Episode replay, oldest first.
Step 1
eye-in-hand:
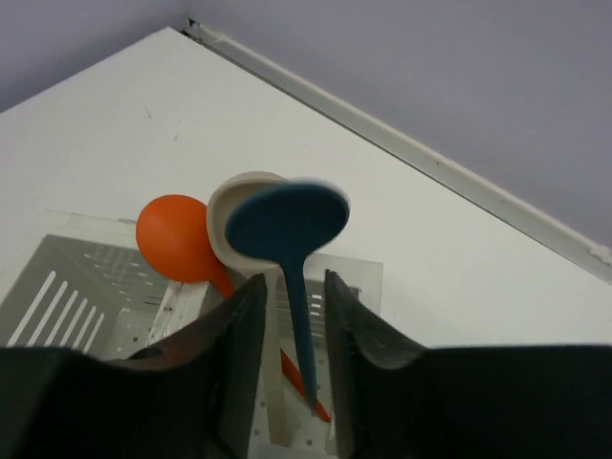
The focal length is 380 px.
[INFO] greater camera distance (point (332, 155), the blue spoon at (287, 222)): point (332, 155)
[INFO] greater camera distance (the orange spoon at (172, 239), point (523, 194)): point (523, 194)
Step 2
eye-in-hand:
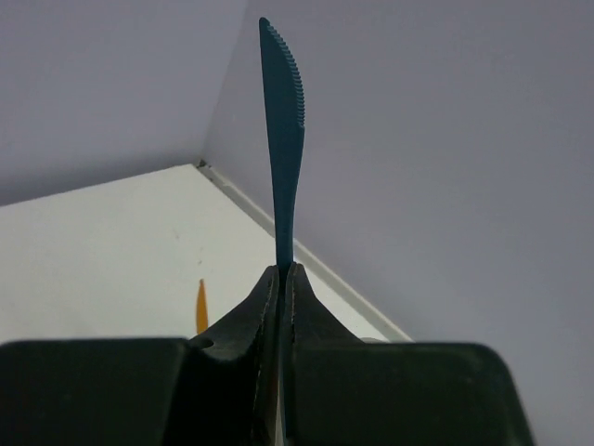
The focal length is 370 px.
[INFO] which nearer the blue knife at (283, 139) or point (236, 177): the blue knife at (283, 139)
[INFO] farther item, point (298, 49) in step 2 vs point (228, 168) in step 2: point (228, 168) in step 2
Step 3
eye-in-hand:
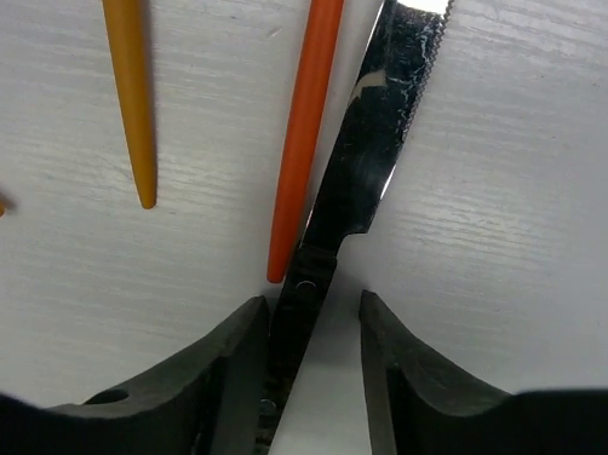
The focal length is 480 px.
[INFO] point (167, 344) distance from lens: 16 centimeters
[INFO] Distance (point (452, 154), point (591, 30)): 4 centimeters
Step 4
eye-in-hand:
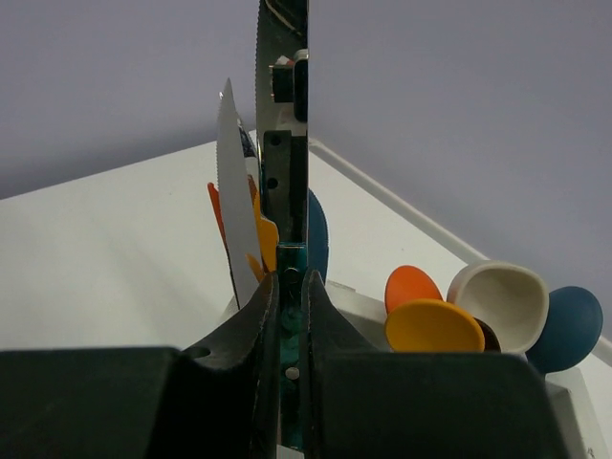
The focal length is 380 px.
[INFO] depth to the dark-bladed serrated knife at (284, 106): 12 centimeters
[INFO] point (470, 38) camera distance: 40 centimeters
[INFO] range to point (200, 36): 46 centimeters
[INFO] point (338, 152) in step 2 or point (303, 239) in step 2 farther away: point (303, 239) in step 2
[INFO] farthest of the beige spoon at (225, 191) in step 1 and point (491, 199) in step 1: point (491, 199) in step 1
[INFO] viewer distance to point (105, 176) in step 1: 39 centimeters
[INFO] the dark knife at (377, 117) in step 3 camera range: 12 centimeters
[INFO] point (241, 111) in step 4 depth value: 58 centimeters
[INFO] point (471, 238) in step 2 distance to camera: 47 centimeters
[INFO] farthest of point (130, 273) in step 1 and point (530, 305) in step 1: point (530, 305) in step 1
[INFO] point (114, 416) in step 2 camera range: 3 centimeters
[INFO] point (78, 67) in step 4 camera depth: 39 centimeters
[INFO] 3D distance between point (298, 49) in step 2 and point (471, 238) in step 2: 34 centimeters
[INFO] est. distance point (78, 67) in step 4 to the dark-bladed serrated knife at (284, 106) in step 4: 38 centimeters
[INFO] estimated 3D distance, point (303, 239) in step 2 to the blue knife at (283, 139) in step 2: 49 centimeters
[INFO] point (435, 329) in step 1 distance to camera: 31 centimeters
